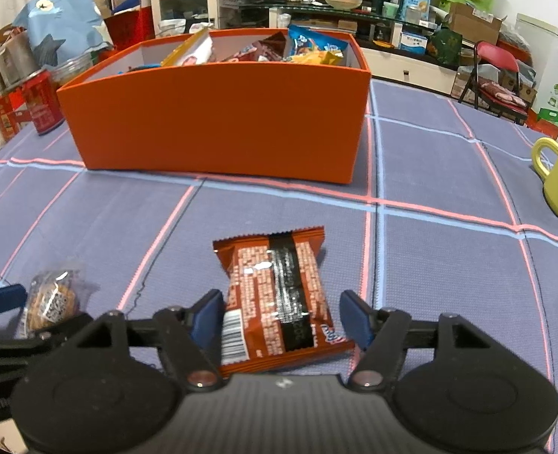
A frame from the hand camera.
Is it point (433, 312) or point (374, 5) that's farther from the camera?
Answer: point (374, 5)
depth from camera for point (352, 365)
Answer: 13.0 centimeters
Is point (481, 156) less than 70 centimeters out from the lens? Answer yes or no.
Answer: yes
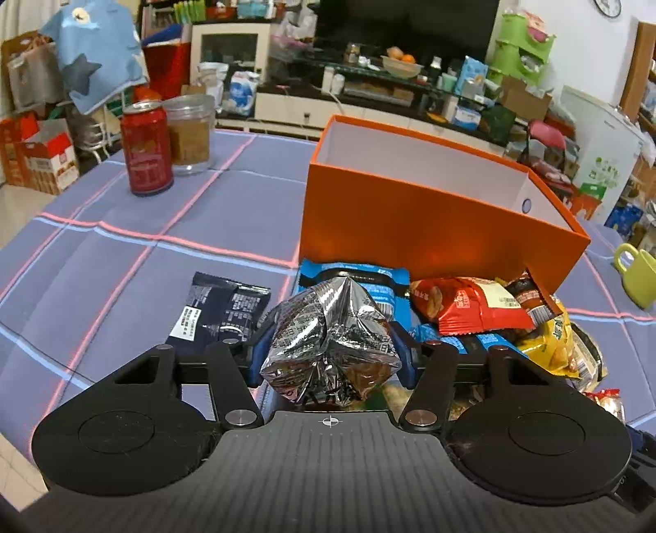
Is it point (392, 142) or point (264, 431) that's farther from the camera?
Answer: point (392, 142)
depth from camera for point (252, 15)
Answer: 122.9 centimeters
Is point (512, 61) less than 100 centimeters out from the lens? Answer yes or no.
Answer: no
